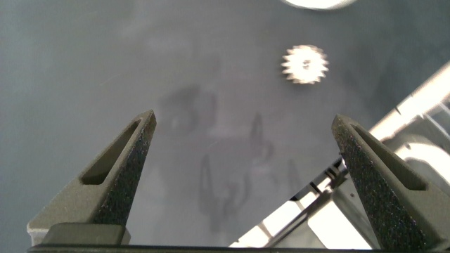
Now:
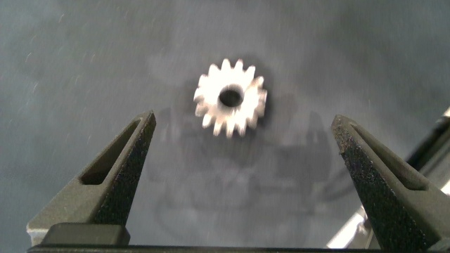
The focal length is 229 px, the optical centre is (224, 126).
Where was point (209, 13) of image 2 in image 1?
[304, 19]
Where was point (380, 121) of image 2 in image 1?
[366, 107]
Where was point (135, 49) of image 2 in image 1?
[262, 22]
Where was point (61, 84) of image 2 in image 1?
[216, 25]
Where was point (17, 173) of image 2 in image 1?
[169, 67]
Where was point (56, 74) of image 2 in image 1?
[216, 19]
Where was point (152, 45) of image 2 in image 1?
[271, 24]
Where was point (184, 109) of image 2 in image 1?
[275, 64]
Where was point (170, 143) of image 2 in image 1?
[261, 80]
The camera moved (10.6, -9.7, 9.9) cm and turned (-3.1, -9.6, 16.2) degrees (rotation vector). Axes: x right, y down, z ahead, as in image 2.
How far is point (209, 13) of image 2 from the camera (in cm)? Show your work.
In image 1: (304, 19)
Lens distortion: small
Corrected for the turn = (304, 19) rotated by (3.1, 9.6, -16.2) degrees = (313, -30)
Shift in x = 313 - 209 = 104 px
Pixels from centre = 313 - 224 = 89 px
Depth = (focal length * move right - pixels from centre * move ahead) / shift = (229 * 10.6 - 89 * 9.9) / 104 = (2427.4 - 881.1) / 104 = 1546.3 / 104 = 14.9 cm
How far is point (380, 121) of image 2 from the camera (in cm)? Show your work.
In image 1: (366, 107)
Lens distortion: small
Corrected for the turn = (366, 107) rotated by (3.1, 9.6, -16.2) degrees = (412, 41)
Shift in y = 41 - 121 = -80 px
Pixels from centre = 41 - 126 = -85 px
Depth = (focal length * move down - pixels from centre * move ahead) / shift = (229 * (-9.7) - (-85) * 9.9) / (-80) = (-2221.3 - (-841.5)) / (-80) = -1379.8 / (-80) = 17.2 cm
